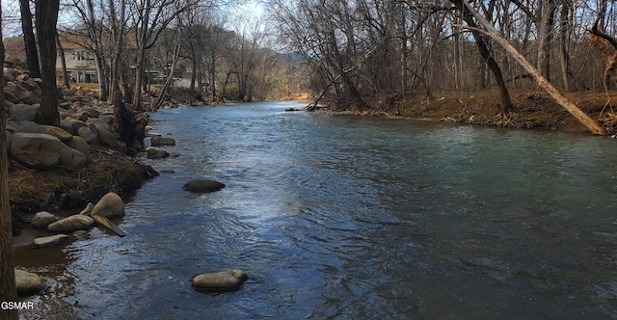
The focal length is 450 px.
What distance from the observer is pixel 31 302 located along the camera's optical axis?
425 centimetres

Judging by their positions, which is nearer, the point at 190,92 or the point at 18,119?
the point at 18,119

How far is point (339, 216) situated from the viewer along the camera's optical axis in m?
7.25

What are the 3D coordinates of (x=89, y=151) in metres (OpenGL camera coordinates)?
(-4.66, 0.17, -9.46)

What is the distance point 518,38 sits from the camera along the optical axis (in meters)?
24.9

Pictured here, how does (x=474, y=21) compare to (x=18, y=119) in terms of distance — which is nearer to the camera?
(x=18, y=119)

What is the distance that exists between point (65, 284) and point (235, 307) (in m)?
1.91

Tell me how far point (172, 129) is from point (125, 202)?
14.6 m

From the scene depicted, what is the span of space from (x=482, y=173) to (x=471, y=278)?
19.1ft

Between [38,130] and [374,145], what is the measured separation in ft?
33.6

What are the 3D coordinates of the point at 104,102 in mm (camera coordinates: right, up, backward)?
(-14325, 4030, -31312)

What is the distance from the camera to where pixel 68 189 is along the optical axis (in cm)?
774

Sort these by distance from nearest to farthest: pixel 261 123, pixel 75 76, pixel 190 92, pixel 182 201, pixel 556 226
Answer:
pixel 556 226 < pixel 182 201 < pixel 261 123 < pixel 190 92 < pixel 75 76

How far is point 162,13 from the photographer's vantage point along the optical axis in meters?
29.5

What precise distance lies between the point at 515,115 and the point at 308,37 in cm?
1728

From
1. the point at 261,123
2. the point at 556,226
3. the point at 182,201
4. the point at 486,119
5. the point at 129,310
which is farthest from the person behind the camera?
the point at 261,123

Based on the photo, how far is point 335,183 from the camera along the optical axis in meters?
9.70

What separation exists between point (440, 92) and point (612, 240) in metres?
24.7

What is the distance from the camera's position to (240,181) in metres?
10.0

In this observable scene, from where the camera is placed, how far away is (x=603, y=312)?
408 centimetres

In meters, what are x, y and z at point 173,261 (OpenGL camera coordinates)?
(-1.64, -1.23, -5.39)

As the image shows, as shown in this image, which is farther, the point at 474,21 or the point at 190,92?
the point at 190,92

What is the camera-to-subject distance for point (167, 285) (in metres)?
4.75
